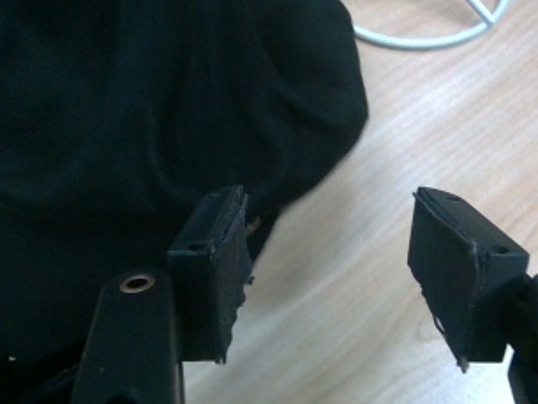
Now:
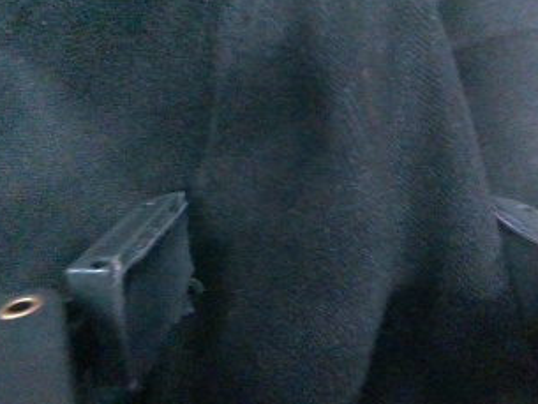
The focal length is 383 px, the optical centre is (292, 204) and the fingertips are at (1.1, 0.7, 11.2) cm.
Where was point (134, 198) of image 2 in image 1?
[76, 74]
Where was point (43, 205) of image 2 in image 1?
[20, 91]
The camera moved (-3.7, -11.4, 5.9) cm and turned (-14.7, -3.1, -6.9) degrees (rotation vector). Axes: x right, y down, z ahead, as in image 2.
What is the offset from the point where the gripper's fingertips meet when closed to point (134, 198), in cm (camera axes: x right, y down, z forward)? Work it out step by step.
Same point in image 1: (76, 74)
Lens distortion: small
With the camera's turn undone = (76, 74) rotated by (14.7, 3.1, 6.9) degrees = (100, -71)
Disparity in y = -71 - 198 = -269 px
Pixels from centre = -71 - 204 = -275 px
Depth = (focal length · move down - pixels from centre · move ahead) / disparity = (383 · (-11.4) - (-275) · 5.9) / (-269) = (-4366.2 - (-1622.5)) / (-269) = -2743.7 / (-269) = 10.2 cm
Right of the camera = (x - centre x) · depth / focal length = (134 - 292) · 10.2 / 383 = -4.2 cm
Down from the camera = (y - centre y) · depth / focal length = (198 - 204) · 10.2 / 383 = -0.2 cm
From the fingertips = (right, down, depth) - fingertips = (-4.2, -0.2, 10.2) - (1.1, 0.7, 11.2) = (-5.3, -0.9, -1.0) cm
Between the fingers? no
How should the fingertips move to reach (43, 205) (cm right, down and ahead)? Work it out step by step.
Same point in image 1: (20, 91)
Lens distortion: small
With the camera's turn undone = (20, 91) rotated by (14.7, 3.1, 6.9) degrees = (40, -56)
Disparity in y = -56 - 205 = -261 px
Pixels from centre = -56 - 204 = -260 px
Depth = (focal length · move down - pixels from centre · move ahead) / disparity = (383 · (-11.4) - (-260) · 5.9) / (-261) = (-4366.2 - (-1534)) / (-261) = -2832.2 / (-261) = 10.9 cm
Right of the camera = (x - centre x) · depth / focal length = (43 - 292) · 10.9 / 383 = -7.1 cm
Down from the camera = (y - centre y) · depth / focal length = (205 - 204) · 10.9 / 383 = 0.0 cm
From the fingertips = (right, down, depth) - fingertips = (-7.1, 0.0, 10.9) - (1.1, 0.7, 11.2) = (-8.2, -0.7, -0.3) cm
Between the fingers? no
